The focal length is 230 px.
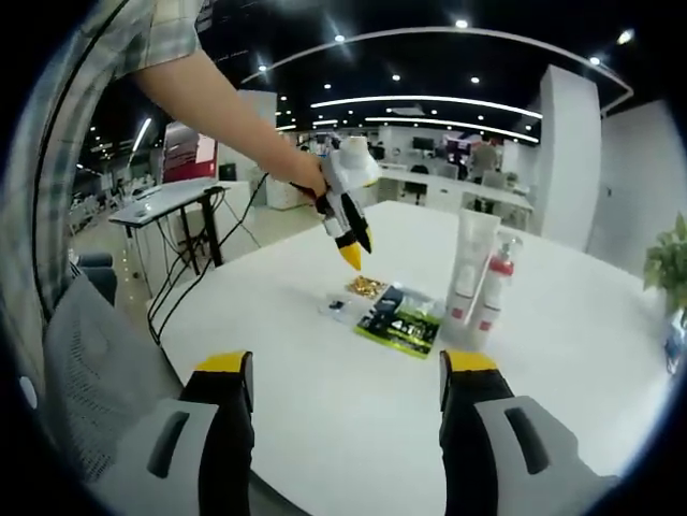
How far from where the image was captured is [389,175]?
2771 millimetres

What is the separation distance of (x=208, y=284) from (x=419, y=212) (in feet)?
2.994

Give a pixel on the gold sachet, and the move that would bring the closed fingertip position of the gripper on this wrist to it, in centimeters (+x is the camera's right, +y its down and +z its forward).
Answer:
(367,286), offset (3.2, 1.0, 32.5)

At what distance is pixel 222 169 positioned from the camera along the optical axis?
3.853 m

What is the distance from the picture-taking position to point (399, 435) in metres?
0.180

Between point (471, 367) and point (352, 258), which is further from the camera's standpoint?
point (352, 258)

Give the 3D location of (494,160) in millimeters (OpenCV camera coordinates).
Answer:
(2697, -1694, 3239)

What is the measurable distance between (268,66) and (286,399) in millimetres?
4517

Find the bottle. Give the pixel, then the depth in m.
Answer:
(492, 295), 0.253 m

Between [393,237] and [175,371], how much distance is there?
659 mm

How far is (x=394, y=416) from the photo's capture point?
204 mm

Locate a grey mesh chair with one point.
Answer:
[87,356]

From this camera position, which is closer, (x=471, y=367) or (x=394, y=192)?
(x=471, y=367)

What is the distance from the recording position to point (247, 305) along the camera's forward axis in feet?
1.242

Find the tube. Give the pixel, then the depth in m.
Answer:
[469,268], 0.274 m

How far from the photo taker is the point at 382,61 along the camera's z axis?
291.6cm

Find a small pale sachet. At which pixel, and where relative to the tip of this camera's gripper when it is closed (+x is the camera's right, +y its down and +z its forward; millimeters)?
(338, 305), offset (-24, 36, 266)

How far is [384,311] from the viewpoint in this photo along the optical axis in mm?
375

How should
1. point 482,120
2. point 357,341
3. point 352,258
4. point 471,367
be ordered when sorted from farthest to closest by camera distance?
point 482,120 → point 352,258 → point 357,341 → point 471,367

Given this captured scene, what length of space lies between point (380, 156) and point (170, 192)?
18.474ft

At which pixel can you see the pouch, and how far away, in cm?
(399,319), 35.5 cm

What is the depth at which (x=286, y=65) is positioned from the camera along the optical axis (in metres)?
3.069

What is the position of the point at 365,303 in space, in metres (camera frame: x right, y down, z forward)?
(0.035, 0.089, 0.400)
